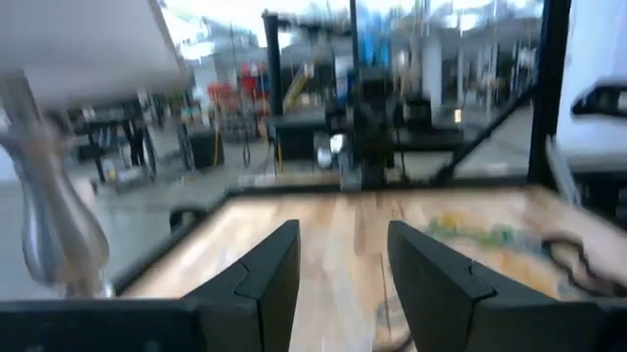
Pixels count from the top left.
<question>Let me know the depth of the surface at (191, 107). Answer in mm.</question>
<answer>3634</answer>
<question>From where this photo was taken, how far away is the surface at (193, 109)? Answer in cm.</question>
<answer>364.2</answer>
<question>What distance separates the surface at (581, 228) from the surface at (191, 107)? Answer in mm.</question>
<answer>3798</answer>
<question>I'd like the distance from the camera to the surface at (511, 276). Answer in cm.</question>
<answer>32.1</answer>
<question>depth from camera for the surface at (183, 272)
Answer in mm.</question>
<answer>383</answer>
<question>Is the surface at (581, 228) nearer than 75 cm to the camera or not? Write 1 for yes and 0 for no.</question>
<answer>1</answer>
